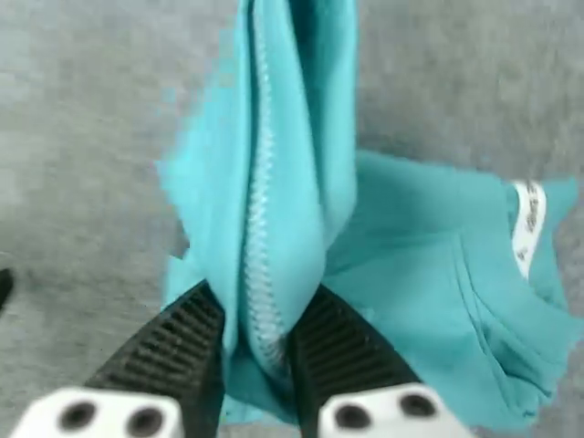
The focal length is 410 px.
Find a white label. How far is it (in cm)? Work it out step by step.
Pixel: (527, 219)
Edges: (529, 182), (529, 270)
Size in pixels = 270 - 182 = 88 px
Physical size ~ 3.6 cm
Depth = focal length * physical size / size in pixels = 410 * 3.6 / 88 = 16.8 cm
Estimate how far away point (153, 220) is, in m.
0.186
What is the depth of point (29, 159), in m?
0.185
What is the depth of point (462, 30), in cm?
16.3
